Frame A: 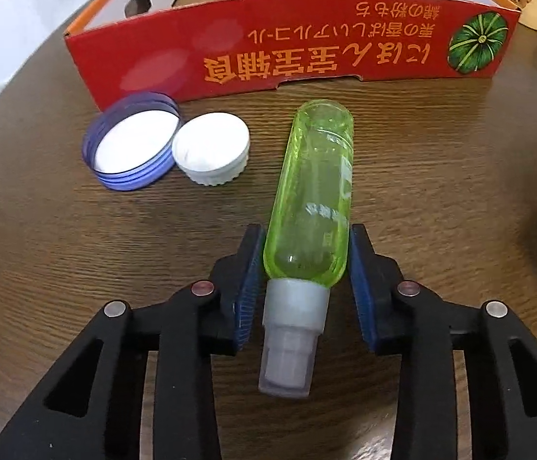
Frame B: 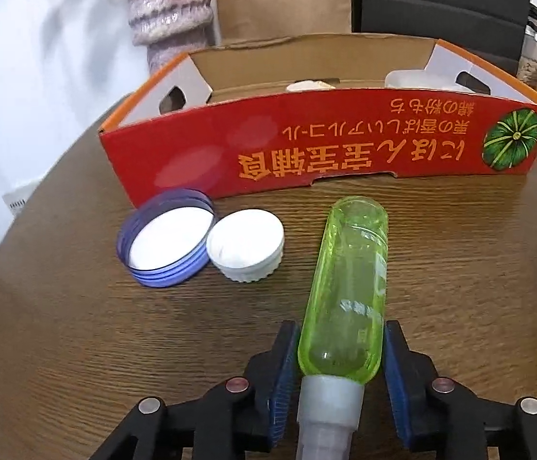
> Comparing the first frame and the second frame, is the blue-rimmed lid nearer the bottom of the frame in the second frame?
yes
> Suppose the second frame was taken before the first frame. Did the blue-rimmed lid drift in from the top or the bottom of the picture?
the bottom
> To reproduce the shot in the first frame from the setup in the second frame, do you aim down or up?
down
